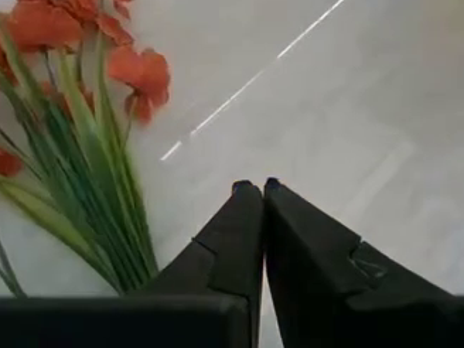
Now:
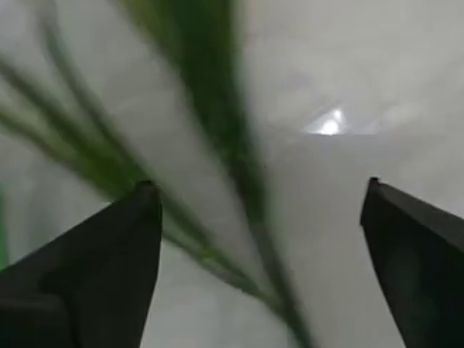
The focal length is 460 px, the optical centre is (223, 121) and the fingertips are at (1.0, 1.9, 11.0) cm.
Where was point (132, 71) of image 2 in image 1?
[72, 287]
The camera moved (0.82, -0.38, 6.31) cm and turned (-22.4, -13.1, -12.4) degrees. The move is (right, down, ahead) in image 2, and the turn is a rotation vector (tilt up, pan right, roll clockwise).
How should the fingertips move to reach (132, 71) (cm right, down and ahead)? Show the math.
Match in image 1: (72, 287)
Lens distortion: small
Corrected for the turn = (72, 287) rotated by (22.4, 13.1, 12.4) degrees = (177, 76)
Disparity in x = 177 - 132 = 45 px
Pixels from centre = 177 - 223 = -46 px
Depth = (focal length · move right - pixels from centre · move ahead) / disparity = (460 · 0.82 - (-46) · 6.31) / 45 = (377.2 - (-290.26)) / 45 = 667.46 / 45 = 14.8 cm
Right of the camera = (x - centre x) · depth / focal length = (132 - 223) · 14.8 / 460 = -2.9 cm
Down from the camera = (y - centre y) · depth / focal length = (71 - 121) · 14.8 / 460 = -1.6 cm
From the fingertips = (right, down, depth) - fingertips = (-2.9, -1.6, 14.8) - (1.0, 1.9, 11.0) = (-3.9, -3.5, 3.8) cm
Would closing now pinch that exact spot? no
